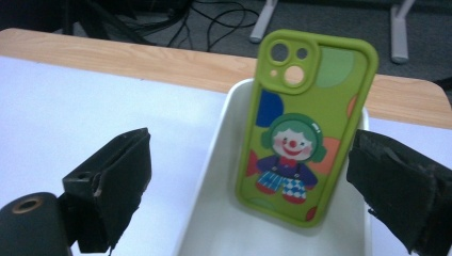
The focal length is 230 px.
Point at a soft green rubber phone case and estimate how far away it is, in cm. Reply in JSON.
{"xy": [316, 70], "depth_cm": 15.3}
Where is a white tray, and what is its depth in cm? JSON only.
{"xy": [229, 230], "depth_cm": 20.6}
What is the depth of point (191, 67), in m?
0.369
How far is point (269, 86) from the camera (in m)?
0.167
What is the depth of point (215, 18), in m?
1.524
